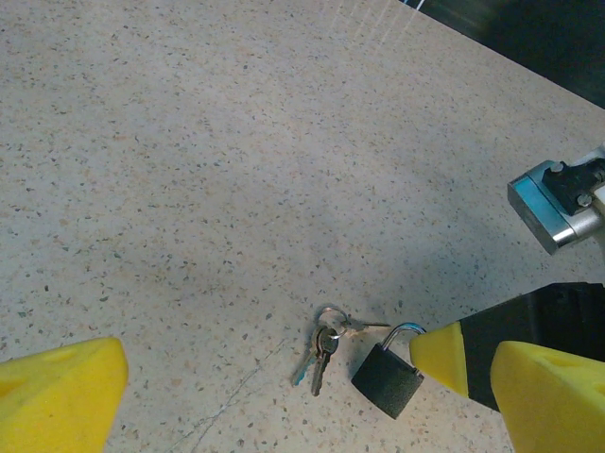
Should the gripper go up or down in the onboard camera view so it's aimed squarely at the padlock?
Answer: down
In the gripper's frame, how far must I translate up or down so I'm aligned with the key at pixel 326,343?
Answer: down 9.2 cm
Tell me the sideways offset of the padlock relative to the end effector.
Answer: right 4.8 cm
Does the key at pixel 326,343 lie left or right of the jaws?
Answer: right
